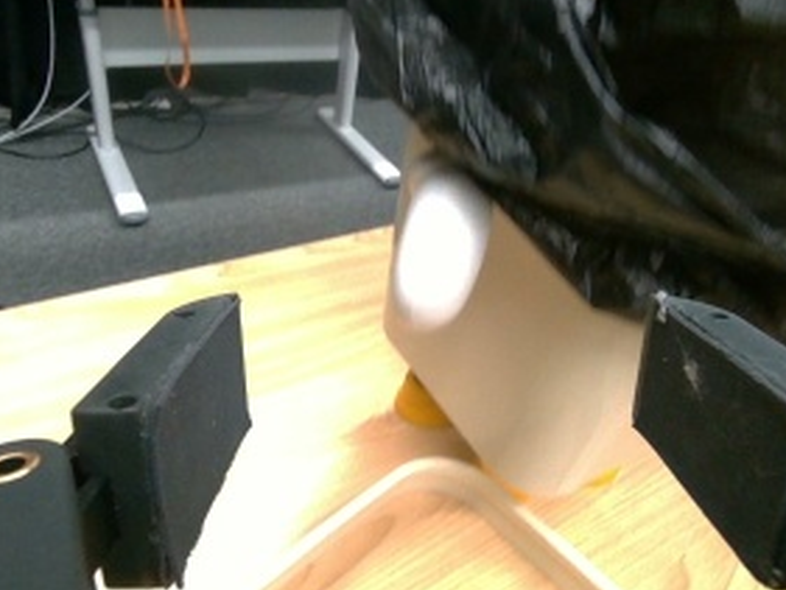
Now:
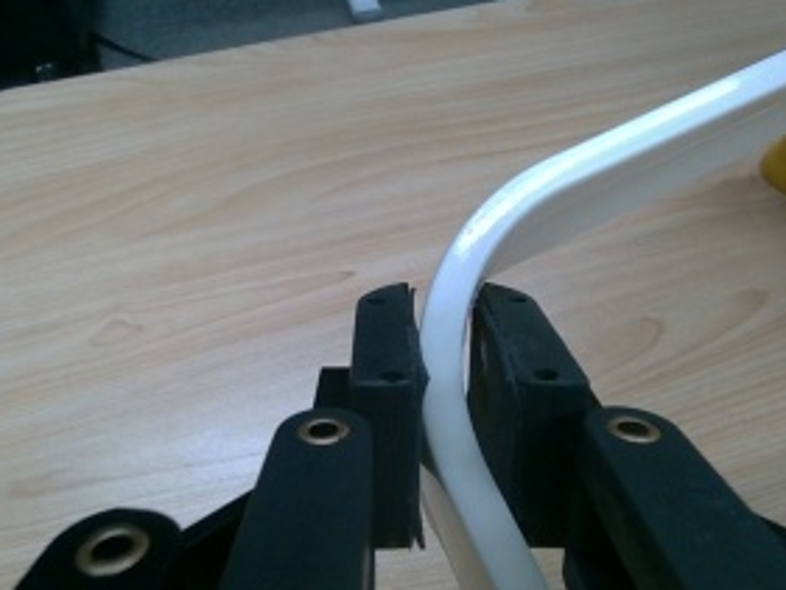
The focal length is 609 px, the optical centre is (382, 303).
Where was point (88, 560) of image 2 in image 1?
on the gripper
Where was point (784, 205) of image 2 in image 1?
[411, 435]
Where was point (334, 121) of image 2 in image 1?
[29, 396]
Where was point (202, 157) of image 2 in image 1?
out of view
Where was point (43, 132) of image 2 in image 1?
out of view
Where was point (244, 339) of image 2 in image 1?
out of view
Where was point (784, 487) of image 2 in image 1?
out of view
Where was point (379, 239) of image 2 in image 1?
hidden
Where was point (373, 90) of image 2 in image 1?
[72, 362]
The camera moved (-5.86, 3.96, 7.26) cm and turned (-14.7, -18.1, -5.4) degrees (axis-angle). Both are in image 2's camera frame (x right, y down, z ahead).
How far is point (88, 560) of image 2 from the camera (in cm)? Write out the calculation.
Same point in image 1: it moves with the camera, so can't triangulate
Depth by eye ≈ 5.7 cm
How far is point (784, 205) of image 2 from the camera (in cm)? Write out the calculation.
Same point in image 1: (411, 435)
Lens distortion: small
Corrected for the turn = (411, 435) rotated by (14.7, 18.1, 5.4) degrees = (605, 291)
Disparity in x = 605 - 784 = -179 px
Pixels from centre = 605 - 382 = 223 px
Depth = (focal length · move right - pixels from centre · move ahead) / disparity = (609 · (-5.86) - 223 · 7.26) / (-179) = (-3568.74 - 1618.98) / (-179) = -5187.72 / (-179) = 29.0 cm
